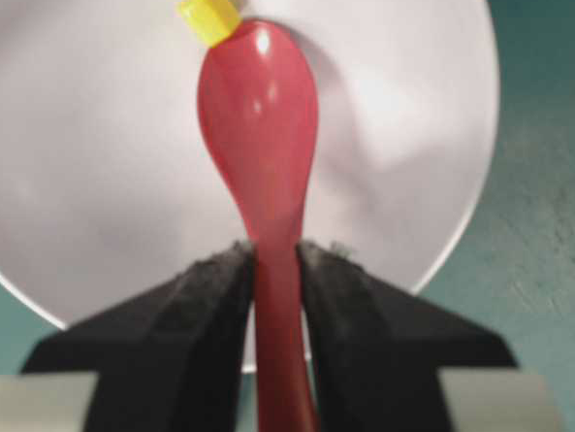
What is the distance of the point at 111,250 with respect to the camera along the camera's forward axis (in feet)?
0.70

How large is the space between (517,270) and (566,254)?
0.066 ft

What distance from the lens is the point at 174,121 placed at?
0.734 ft

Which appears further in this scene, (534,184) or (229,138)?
(534,184)

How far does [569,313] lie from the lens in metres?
0.26

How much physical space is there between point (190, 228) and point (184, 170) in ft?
0.07

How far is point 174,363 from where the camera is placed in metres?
0.08

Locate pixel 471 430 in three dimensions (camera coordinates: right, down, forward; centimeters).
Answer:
(1.9, 2.2, 6.6)

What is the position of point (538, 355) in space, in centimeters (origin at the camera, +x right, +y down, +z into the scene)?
(11.0, 6.1, 27.5)

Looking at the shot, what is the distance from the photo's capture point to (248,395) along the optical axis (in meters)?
0.29

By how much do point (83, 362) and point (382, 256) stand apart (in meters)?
0.13

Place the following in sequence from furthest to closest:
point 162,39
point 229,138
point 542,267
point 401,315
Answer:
point 542,267
point 162,39
point 229,138
point 401,315

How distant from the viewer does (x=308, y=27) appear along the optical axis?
0.678 feet

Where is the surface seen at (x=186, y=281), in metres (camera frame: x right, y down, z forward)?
(-0.019, 0.012, 0.117)

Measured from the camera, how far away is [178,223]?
0.23 m

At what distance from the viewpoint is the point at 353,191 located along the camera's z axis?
0.704ft

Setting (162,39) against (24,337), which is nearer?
(162,39)

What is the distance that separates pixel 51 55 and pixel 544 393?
180 millimetres

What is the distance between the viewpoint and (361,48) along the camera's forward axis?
0.665ft

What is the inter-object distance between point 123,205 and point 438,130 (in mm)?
109

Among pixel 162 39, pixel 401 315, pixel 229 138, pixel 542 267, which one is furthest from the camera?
pixel 542 267

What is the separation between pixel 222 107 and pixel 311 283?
0.07 m
